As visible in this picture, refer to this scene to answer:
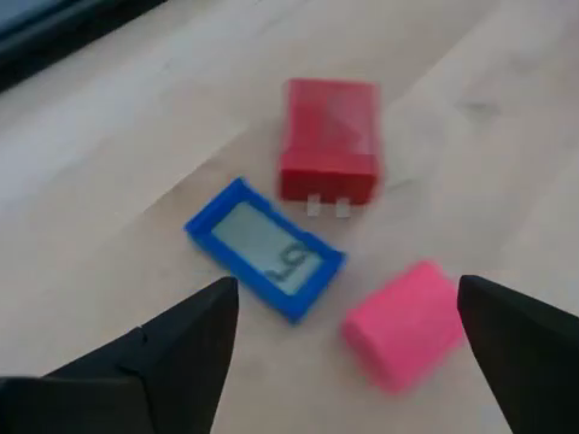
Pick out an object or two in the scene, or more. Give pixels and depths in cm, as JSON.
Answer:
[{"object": "red block", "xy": [332, 138], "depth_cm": 17.6}, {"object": "pink block", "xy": [405, 324], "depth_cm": 13.4}]

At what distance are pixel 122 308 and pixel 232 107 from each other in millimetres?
117

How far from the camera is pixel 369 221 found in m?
0.188

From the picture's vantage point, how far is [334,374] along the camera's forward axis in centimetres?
15.6

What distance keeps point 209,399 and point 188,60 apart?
202 millimetres

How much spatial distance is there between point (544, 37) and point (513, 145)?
0.100 metres

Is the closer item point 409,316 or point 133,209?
point 409,316

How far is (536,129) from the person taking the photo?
0.214m

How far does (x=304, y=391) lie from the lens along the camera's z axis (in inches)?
6.04

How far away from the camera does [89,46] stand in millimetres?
237

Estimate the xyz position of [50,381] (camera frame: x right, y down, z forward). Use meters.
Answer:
(-0.025, 0.018, 0.042)

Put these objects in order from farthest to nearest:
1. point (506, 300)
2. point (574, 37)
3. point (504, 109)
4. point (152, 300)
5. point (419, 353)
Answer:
point (574, 37) > point (504, 109) > point (152, 300) > point (419, 353) > point (506, 300)

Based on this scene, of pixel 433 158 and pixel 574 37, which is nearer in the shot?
pixel 433 158

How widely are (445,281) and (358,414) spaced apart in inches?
2.44

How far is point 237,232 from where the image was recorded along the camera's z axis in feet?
0.562

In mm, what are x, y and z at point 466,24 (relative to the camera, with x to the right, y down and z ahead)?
(118, -128, 253)

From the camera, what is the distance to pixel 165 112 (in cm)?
21.5

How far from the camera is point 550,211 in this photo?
19.1 cm
